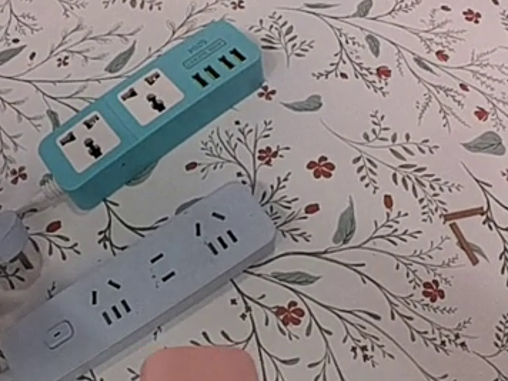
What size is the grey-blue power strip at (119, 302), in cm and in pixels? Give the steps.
Actual size: about 17.2 cm
Edges: (13, 373), (262, 208)
Size in the image = sqrt((262 - 13)^2 + (373 - 208)^2) = 299 px
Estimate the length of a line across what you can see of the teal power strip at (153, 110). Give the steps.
Actual size: about 5.6 cm
Edges: (129, 77), (178, 144)
Size in the image = sqrt((178 - 129)^2 + (144 - 77)^2) = 83 px
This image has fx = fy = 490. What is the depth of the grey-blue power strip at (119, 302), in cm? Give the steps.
Distance = focal length * actual size / size in the image = 490 * 17.2 / 299 = 28.2 cm
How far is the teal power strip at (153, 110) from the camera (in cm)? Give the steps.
Distance = focal length * actual size / size in the image = 490 * 5.6 / 83 = 33.1 cm
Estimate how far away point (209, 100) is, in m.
0.31
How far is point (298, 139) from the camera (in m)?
0.31
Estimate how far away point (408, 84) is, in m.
0.32
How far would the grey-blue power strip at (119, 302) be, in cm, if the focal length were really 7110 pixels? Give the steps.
Distance = focal length * actual size / size in the image = 7110 * 17.2 / 299 = 409.0 cm
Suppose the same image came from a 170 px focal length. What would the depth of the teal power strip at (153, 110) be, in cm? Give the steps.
Distance = focal length * actual size / size in the image = 170 * 5.6 / 83 = 11.5 cm
